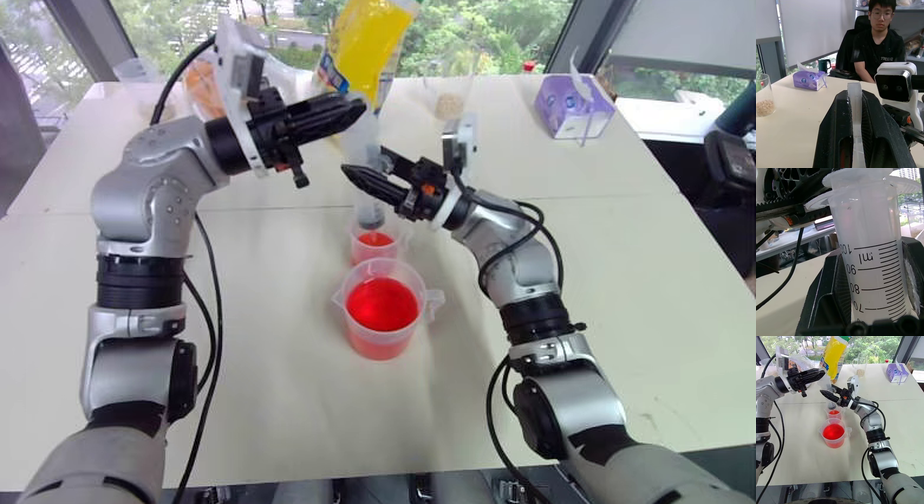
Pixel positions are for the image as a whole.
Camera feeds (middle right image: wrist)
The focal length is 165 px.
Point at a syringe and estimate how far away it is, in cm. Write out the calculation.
Location: (870, 266)
Opposite edges: (840, 250), (901, 237)
Apparent size = √((901 − 840)² + (250 − 237)²) = 62 px
Physical size ≈ 3.1 cm
Distance = focal length × physical size ÷ apparent size = 165 × 3.1 ÷ 62 = 8.2 cm
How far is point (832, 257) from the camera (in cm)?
8.6
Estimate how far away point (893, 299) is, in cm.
8.1
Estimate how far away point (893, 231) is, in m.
0.08
